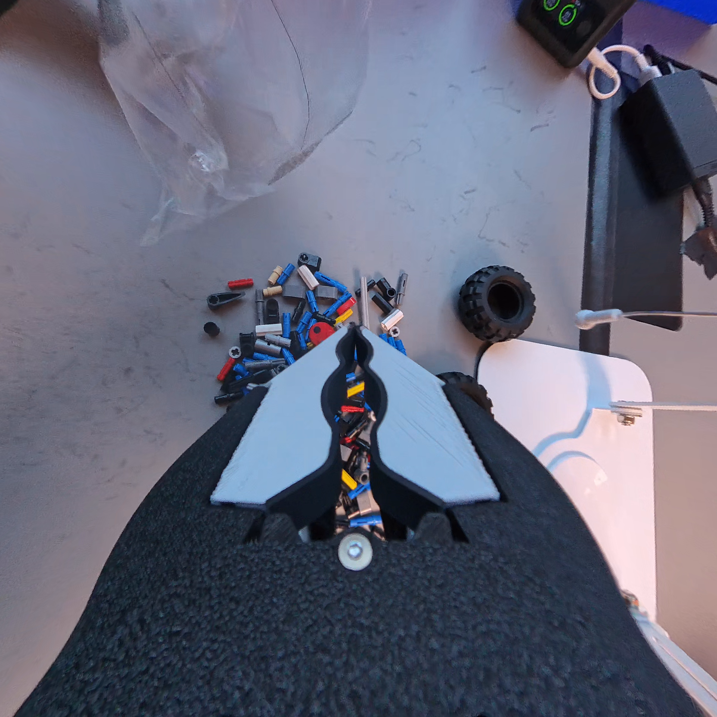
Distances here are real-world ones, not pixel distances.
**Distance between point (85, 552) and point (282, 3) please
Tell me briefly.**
Around 24.5 centimetres, point to point.

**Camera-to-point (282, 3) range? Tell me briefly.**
Maybe 7.2 centimetres.

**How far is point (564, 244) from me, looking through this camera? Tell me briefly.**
26.2 centimetres.

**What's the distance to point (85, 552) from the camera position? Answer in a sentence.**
Point (85, 552) sits about 16.1 centimetres away.

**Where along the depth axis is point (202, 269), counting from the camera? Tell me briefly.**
Maybe 19.1 centimetres.

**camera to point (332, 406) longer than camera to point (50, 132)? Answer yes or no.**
no

